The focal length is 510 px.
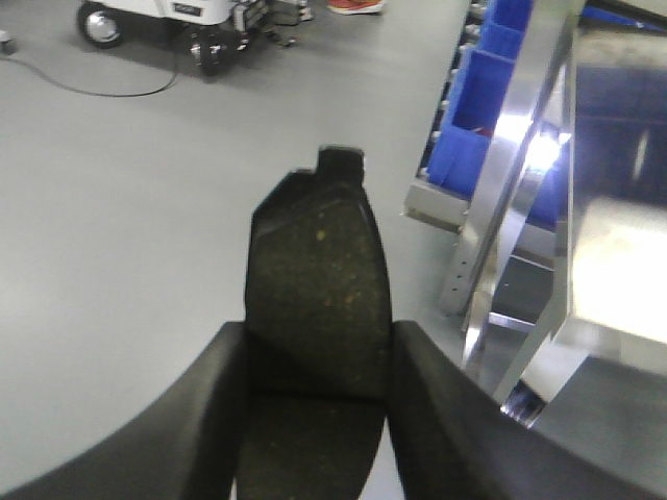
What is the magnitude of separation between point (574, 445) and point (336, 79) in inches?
59.14

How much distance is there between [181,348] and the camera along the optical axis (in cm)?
123.0

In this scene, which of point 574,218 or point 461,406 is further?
point 574,218

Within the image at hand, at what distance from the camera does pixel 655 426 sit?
1.158m

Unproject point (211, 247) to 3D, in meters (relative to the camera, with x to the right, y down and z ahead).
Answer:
(-0.309, 0.055, 1.446)

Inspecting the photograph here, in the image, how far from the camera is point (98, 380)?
1.173 metres

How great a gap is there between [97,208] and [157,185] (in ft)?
0.613

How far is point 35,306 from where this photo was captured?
4.275 feet

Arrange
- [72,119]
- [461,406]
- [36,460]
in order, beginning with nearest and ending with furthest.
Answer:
1. [461,406]
2. [36,460]
3. [72,119]

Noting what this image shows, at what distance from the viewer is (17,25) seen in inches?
90.38

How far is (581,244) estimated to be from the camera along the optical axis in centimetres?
42.8

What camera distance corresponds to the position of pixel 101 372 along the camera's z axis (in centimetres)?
118.5

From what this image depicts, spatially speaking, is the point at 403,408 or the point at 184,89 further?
the point at 184,89

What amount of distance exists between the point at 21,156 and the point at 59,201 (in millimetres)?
283

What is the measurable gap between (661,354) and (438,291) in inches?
39.53

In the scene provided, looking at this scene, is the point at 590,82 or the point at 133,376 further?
the point at 133,376

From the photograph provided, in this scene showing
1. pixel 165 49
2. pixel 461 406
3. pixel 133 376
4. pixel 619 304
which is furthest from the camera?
pixel 165 49

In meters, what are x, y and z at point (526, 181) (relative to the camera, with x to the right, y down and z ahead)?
(0.354, -0.079, 0.894)

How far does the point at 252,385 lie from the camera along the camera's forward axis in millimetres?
115

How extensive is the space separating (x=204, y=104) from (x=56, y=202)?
639 mm

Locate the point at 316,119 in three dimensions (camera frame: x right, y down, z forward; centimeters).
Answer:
(-1.8, -39.5, 187.9)

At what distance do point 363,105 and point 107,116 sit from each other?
929 millimetres

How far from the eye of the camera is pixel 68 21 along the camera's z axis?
2325 millimetres
